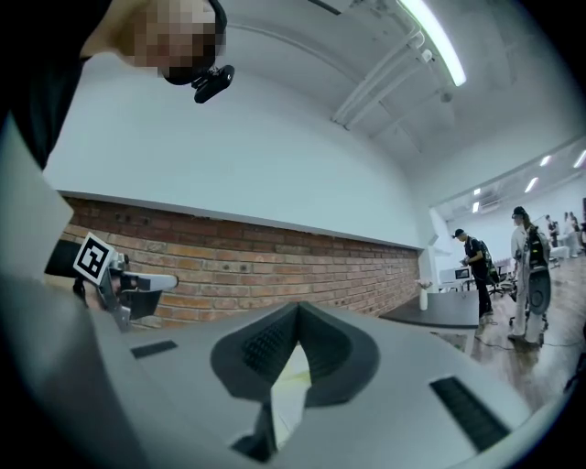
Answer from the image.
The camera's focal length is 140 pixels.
Given the spot at column 374, row 208 and the spot at column 312, row 193, the farther one from the lens is the spot at column 374, row 208.
Given the spot at column 290, row 127 and the spot at column 187, row 170, the farther one from the lens is the spot at column 290, row 127.
Given the spot at column 260, row 149 and the spot at column 192, row 163, the farther one from the lens is the spot at column 260, row 149.
